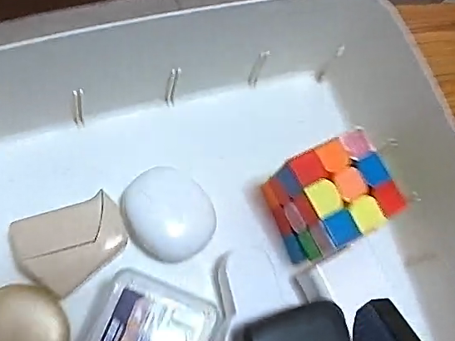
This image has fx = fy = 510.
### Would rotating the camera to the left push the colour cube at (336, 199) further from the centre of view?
yes

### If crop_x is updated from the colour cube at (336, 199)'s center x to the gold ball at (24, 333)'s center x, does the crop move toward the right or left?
left

